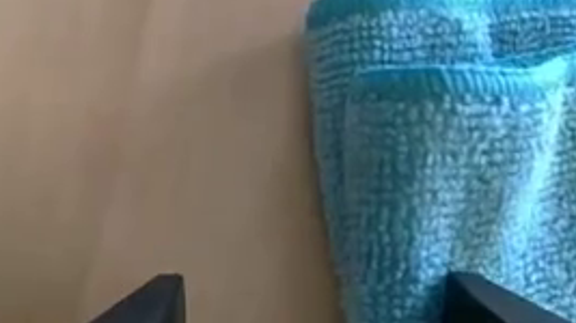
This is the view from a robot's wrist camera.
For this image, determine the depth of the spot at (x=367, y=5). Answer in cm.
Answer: 12.3 cm
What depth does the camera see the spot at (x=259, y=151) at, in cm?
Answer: 12.0 cm
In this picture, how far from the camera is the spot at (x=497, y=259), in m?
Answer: 0.118 m
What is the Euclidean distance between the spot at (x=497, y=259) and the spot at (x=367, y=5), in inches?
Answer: 1.9 in
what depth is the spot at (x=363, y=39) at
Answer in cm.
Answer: 12.1 cm
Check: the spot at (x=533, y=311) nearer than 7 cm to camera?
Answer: no
